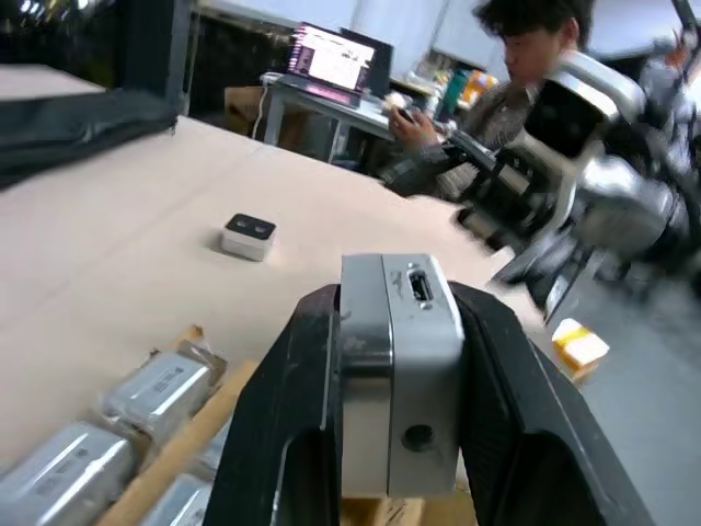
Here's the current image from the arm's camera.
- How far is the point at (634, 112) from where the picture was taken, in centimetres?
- 21.7 centimeters
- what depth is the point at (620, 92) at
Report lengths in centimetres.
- 21.1 centimeters
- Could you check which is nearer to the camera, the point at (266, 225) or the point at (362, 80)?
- the point at (266, 225)
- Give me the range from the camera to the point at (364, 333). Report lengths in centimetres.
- 7.8 centimeters
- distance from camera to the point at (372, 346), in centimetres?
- 7.5 centimeters
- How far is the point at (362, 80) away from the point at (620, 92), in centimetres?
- 137.1 centimeters
